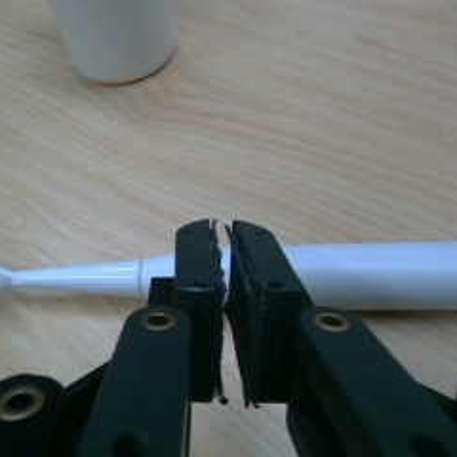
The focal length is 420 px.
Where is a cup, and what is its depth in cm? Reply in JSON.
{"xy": [115, 31], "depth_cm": 23.7}
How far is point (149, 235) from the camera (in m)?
0.195
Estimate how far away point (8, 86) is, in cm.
28.3
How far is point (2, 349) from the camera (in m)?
0.169
